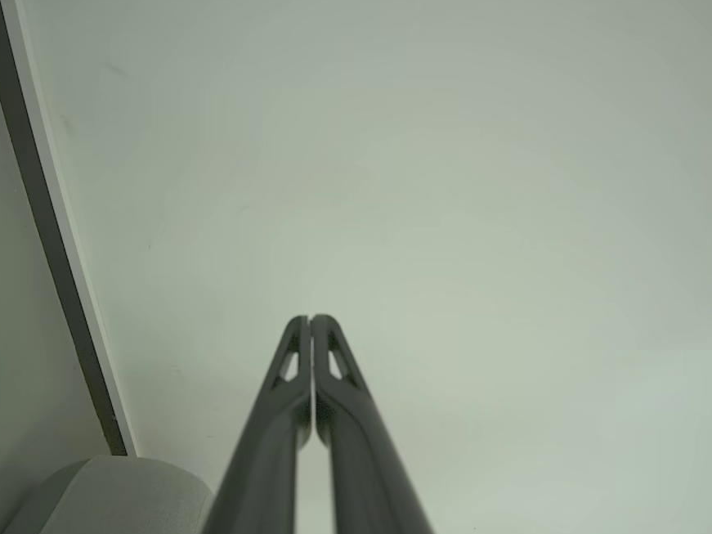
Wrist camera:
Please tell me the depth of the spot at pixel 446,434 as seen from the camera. The camera is 92.2 centimetres from the spot at pixel 446,434.
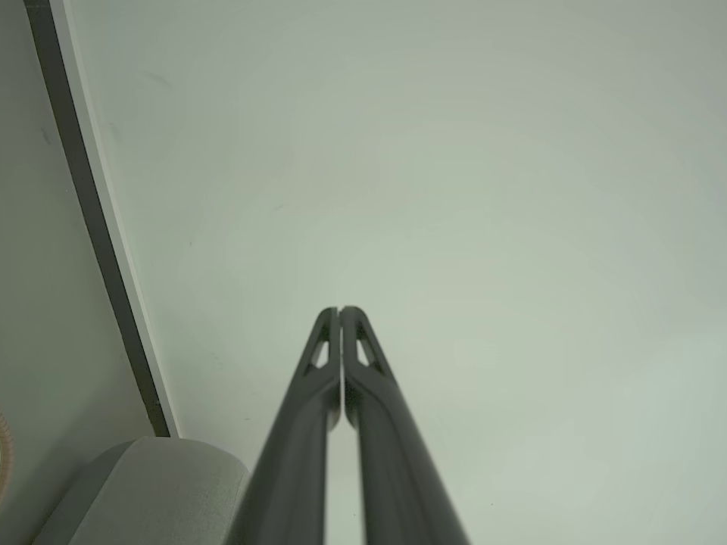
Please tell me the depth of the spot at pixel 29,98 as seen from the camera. The camera is 53.3 centimetres from the spot at pixel 29,98.
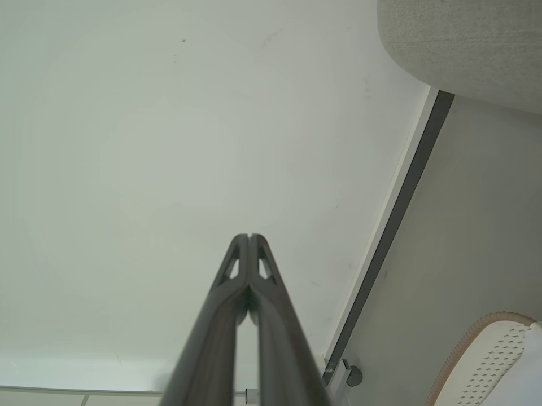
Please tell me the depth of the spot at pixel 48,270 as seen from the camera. The camera is 73.0 centimetres from the spot at pixel 48,270.
